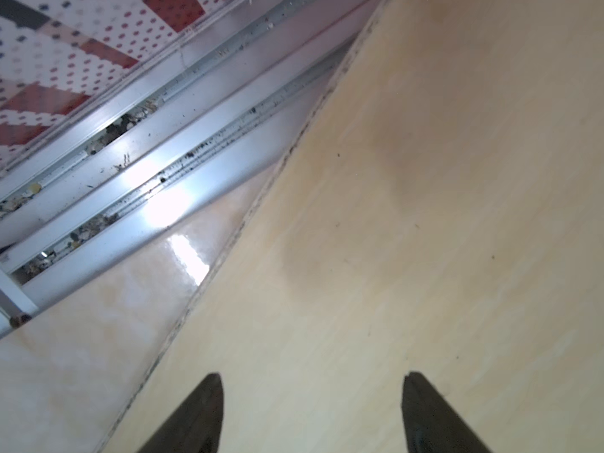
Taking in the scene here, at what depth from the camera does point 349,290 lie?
0.508ft

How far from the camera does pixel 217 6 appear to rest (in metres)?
0.16

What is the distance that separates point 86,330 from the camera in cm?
15.7

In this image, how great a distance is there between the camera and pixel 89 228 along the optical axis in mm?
164

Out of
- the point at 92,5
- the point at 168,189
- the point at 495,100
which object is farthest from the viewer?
the point at 168,189

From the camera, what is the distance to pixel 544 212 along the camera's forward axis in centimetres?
14.7

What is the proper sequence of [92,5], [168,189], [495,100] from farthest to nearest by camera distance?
[168,189] > [495,100] > [92,5]

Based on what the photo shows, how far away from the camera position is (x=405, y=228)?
147 mm

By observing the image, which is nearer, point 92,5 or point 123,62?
point 92,5

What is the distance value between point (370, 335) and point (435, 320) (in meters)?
0.04

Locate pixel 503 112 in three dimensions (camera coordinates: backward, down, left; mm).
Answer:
(-135, -52, -97)

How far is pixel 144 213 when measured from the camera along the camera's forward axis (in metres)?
0.16

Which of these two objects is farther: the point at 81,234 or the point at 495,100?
the point at 81,234

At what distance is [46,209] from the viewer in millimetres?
182

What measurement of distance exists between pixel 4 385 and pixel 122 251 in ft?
0.32

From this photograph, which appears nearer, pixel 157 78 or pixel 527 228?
pixel 527 228

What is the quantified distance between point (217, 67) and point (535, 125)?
0.565ft

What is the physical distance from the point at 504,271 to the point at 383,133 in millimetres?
99

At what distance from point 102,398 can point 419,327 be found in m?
0.19

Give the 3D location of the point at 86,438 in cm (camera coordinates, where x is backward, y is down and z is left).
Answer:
(-17.6, 11.9, 12.9)

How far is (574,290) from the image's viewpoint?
6.25 inches

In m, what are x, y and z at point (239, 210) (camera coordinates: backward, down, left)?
(-0.144, -0.007, 0.031)

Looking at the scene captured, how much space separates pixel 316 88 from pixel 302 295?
0.337 feet
